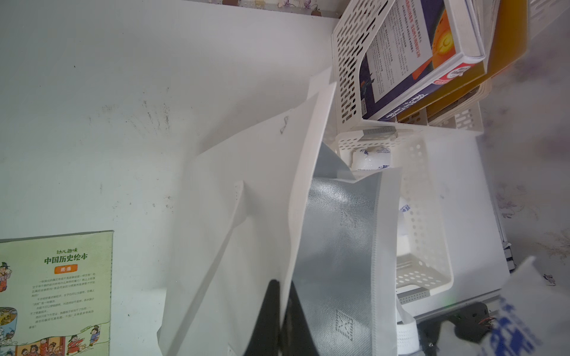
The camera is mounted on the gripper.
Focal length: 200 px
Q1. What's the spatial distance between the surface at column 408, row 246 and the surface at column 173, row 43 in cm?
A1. 66.6 cm.

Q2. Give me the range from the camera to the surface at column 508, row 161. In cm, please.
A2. 59.9 cm.

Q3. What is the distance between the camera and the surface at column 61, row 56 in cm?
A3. 35.9 cm.

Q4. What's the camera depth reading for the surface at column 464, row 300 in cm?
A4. 48.8 cm.

